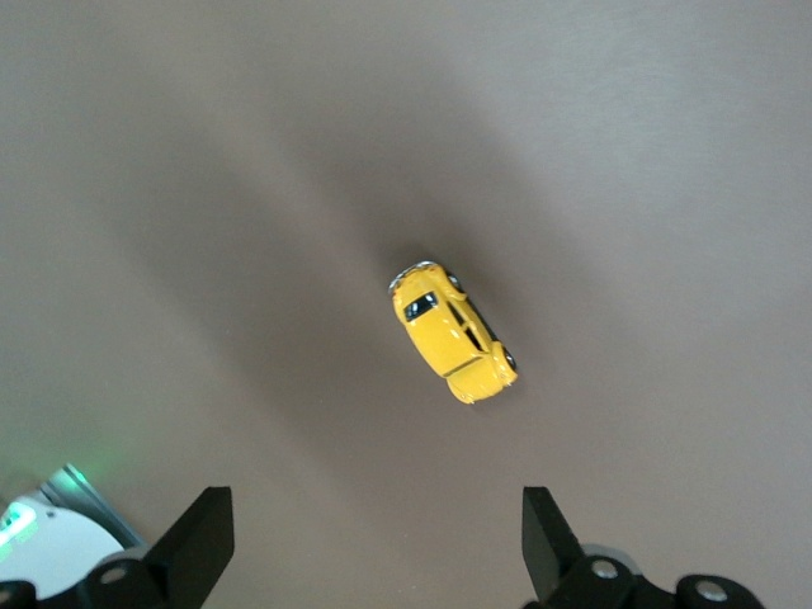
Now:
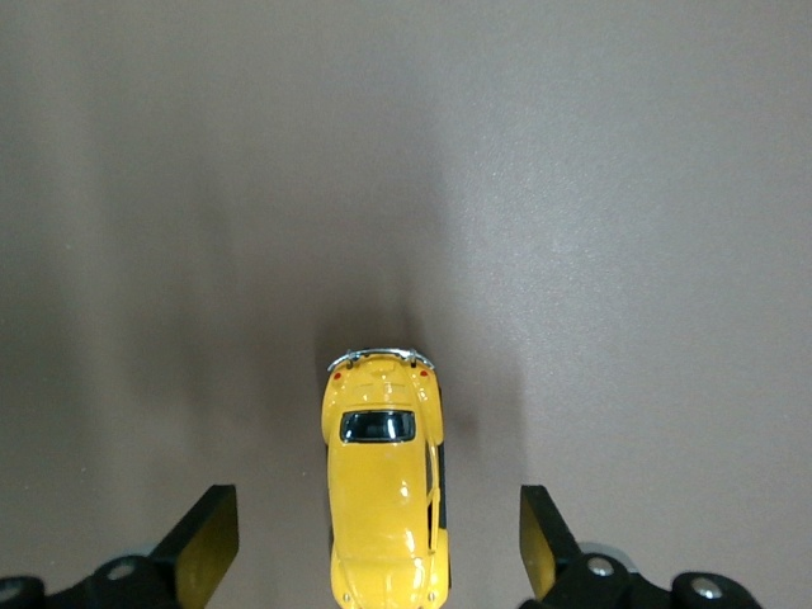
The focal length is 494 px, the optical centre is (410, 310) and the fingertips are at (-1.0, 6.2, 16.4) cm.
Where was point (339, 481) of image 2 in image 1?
[418, 340]
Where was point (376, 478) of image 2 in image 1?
[434, 330]
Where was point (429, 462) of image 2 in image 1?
[455, 310]
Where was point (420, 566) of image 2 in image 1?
[489, 363]
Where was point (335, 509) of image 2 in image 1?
[424, 354]
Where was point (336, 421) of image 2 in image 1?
[402, 314]
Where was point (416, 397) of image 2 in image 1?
[432, 283]
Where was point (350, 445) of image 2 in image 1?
[413, 321]
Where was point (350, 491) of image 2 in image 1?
[426, 342]
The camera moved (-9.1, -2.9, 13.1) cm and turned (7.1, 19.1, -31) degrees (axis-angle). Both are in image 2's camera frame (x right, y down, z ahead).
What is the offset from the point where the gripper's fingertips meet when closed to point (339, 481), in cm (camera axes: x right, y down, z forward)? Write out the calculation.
Match in image 1: (418, 340)
Lens distortion: small
Without the rotation = (418, 340) rotated by (-7.1, -19.1, 31) degrees = (219, 357)
Disparity in y = 357 − 481 = -124 px
Pixels from centre = 357 − 310 = 47 px
Depth = (focal length × move down − pixels from centre × move ahead) / disparity = (494 × (-2.9) − 47 × 13.1) / (-124) = (-1432.6 − 615.7) / (-124) = -2048.3 / (-124) = 16.5 cm
Right of the camera = (x − centre x) × depth / focal length = (339 − 410) × 16.5 / 494 = -2.4 cm
Down from the camera = (y − centre y) × depth / focal length = (481 − 310) × 16.5 / 494 = 5.7 cm
Offset = (right, down, depth) − fingertips = (-2.4, 5.7, 16.5) − (-1.0, 6.2, 16.4) = (-1.4, -0.5, 0.1) cm
Is that point where the fingertips would close? yes
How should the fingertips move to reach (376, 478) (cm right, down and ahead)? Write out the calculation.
Match in image 1: (434, 330)
Lens distortion: small
Without the rotation = (434, 330) rotated by (-7.1, -19.1, 31) degrees = (241, 356)
Disparity in x = 241 − 376 = -135 px
Pixels from centre = 241 − 410 = -169 px
Depth = (focal length × move right − pixels from centre × move ahead) / disparity = (494 × (-9.1) − (-169) × 13.1) / (-135) = (-4495.4 − (-2213.9)) / (-135) = -2281.5 / (-135) = 16.9 cm
Right of the camera = (x − centre x) × depth / focal length = (376 − 410) × 16.9 / 494 = -1.2 cm
Down from the camera = (y − centre y) × depth / focal length = (478 − 310) × 16.9 / 494 = 5.7 cm
Offset = (right, down, depth) − fingertips = (-1.2, 5.7, 16.9) − (-1.0, 6.2, 16.4) = (-0.2, -0.5, 0.5) cm
Is that point where the fingertips would close? maybe
